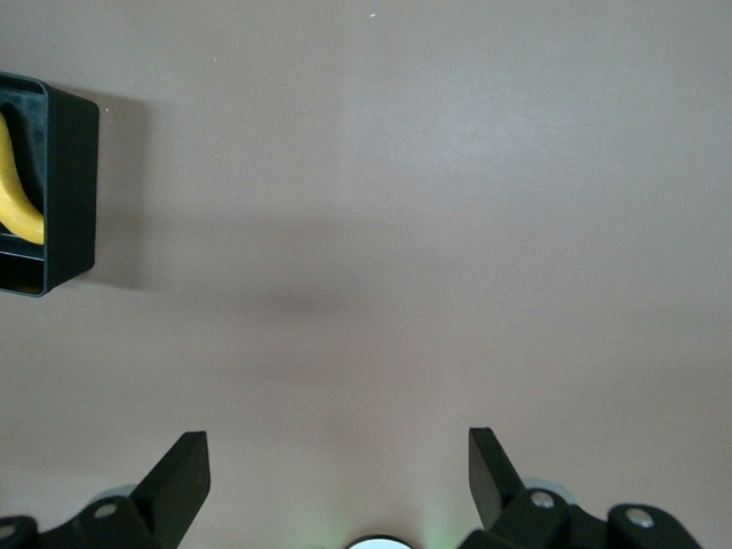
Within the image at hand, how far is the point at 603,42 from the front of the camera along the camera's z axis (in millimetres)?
514

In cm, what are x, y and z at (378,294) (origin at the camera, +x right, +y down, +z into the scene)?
(1.2, 2.5, 59.9)

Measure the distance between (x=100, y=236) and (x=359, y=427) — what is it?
17.72 inches

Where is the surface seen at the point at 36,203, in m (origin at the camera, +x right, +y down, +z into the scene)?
(-0.436, -0.096, 0.574)

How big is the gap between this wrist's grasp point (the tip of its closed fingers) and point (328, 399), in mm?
493

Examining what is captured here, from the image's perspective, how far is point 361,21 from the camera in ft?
1.708

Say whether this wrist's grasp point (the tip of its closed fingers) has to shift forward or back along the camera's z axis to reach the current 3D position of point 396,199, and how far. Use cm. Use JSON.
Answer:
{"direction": "forward", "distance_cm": 40.5}

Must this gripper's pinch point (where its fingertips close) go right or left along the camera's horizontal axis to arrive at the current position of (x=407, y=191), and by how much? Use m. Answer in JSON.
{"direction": "right", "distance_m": 0.060}

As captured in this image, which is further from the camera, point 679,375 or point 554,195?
point 679,375

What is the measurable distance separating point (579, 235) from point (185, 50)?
1.783ft

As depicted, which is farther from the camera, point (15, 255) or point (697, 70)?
point (15, 255)

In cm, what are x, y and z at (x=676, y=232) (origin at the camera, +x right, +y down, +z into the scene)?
(39.4, -5.6, 56.1)

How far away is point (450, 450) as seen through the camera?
0.650 meters

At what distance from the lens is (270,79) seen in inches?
21.28

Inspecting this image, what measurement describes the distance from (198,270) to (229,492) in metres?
0.356

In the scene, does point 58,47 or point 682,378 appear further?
point 682,378

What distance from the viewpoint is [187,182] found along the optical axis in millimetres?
575

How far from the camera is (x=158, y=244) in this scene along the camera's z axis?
597 mm

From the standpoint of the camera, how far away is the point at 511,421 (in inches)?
24.98

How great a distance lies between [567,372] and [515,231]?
21.4cm

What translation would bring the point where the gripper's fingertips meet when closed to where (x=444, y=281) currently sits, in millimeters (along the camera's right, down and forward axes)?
(111, -52, 427)

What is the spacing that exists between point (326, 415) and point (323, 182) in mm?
334

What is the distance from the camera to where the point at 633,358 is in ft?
1.979

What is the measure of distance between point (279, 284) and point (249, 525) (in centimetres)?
40.6

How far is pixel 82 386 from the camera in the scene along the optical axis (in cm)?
65.4
